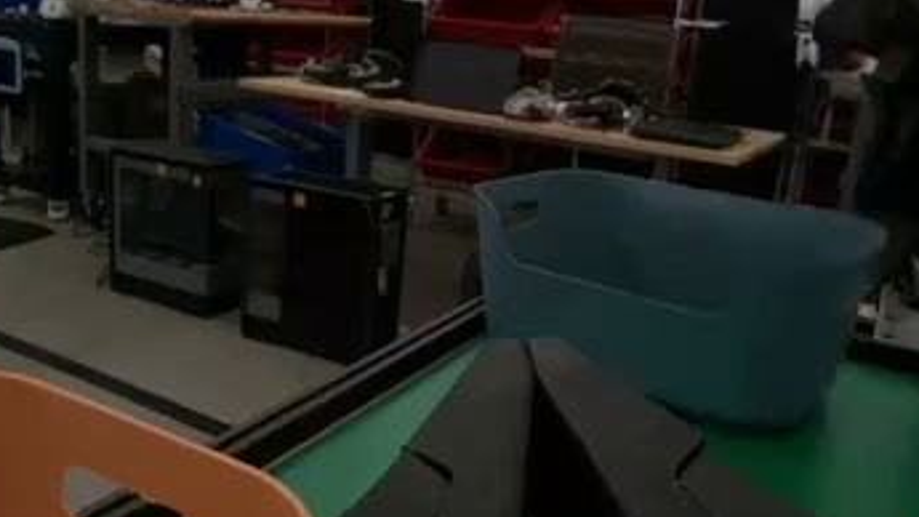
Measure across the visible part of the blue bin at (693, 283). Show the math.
True span ≈ 25.5 cm
Opposite edges: (484, 265), (851, 329)
Apparent span = √((851 − 484)² + (329 − 265)²) = 373 px
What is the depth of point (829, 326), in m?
0.549
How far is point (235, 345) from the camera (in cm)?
272.9
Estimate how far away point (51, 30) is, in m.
3.559
